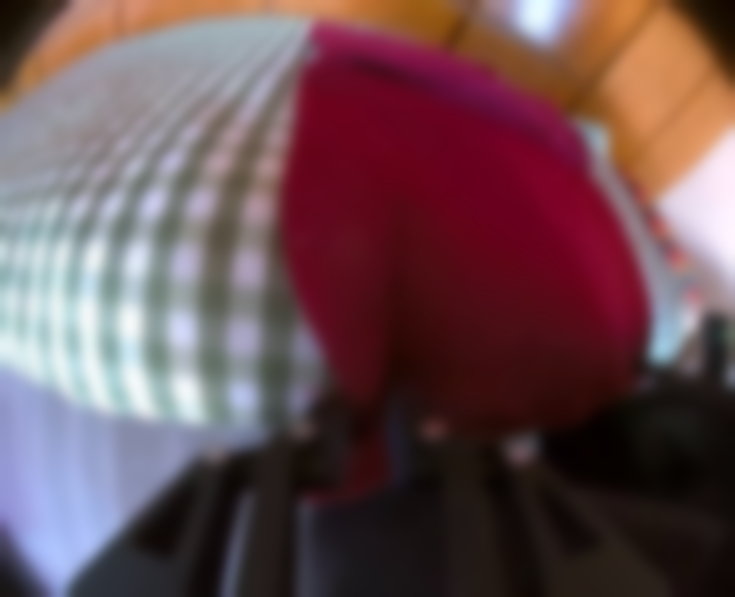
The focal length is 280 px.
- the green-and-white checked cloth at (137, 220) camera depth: 3.5in
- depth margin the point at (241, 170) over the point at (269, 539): 2.8in
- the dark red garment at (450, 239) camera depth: 5.4in
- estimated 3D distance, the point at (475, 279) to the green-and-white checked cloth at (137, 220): 6.3in
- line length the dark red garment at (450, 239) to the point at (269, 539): 5.5in
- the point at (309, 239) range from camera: 4.2in
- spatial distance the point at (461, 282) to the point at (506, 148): 6.1in
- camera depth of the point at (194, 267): 3.8in
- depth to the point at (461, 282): 5.1in
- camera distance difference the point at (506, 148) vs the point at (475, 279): 2.3in
